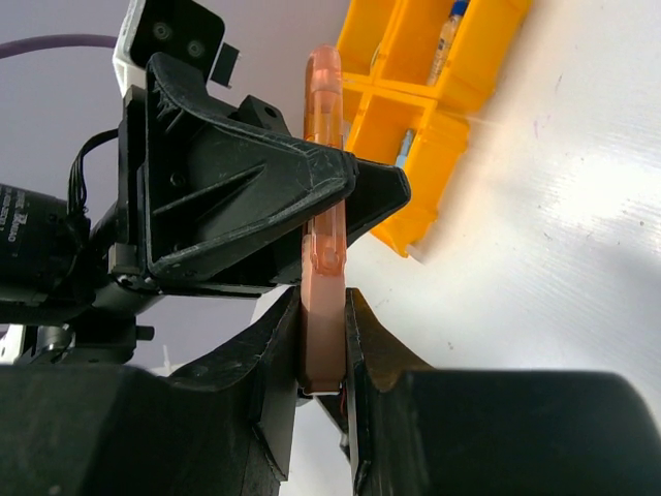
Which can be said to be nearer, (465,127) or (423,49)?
(465,127)

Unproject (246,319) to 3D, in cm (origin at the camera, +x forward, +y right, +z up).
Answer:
(84.9, -19.5, -15.7)

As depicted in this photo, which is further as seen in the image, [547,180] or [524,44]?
[524,44]

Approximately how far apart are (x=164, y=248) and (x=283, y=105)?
600 mm

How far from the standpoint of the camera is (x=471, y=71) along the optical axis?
0.426 metres

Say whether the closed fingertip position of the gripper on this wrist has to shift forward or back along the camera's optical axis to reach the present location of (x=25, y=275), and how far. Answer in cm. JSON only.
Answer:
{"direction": "forward", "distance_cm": 3.5}

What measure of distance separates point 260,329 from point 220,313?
0.754 meters

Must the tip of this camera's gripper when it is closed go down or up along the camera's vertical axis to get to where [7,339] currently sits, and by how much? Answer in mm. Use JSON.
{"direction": "down", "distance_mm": 48}

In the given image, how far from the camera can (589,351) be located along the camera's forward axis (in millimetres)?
344

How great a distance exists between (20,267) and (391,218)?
1.130 ft

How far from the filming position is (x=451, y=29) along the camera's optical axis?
48.1cm

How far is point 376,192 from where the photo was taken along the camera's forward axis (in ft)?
0.451

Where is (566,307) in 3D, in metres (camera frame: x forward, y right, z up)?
(0.364, 0.205, -0.056)

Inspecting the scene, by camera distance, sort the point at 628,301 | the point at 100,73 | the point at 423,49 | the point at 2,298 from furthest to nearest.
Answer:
the point at 100,73, the point at 423,49, the point at 628,301, the point at 2,298

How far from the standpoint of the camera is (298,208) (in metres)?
0.118

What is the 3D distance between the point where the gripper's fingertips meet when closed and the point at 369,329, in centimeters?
5.0

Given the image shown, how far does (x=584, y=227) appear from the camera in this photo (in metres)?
0.360

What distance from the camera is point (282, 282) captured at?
174 mm

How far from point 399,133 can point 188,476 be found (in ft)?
1.772

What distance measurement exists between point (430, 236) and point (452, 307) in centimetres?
9.3

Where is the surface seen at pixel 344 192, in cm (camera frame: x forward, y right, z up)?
(11.3, 0.1, 1.4)

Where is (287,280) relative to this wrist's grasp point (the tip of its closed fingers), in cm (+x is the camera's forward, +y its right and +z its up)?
(2.3, -1.6, 0.4)

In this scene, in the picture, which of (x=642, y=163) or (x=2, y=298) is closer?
(x=2, y=298)

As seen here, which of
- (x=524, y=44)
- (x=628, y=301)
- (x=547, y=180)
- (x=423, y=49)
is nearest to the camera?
(x=628, y=301)

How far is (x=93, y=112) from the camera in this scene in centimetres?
56.6

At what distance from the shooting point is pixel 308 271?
0.120 metres

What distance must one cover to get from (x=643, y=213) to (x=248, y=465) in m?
0.373
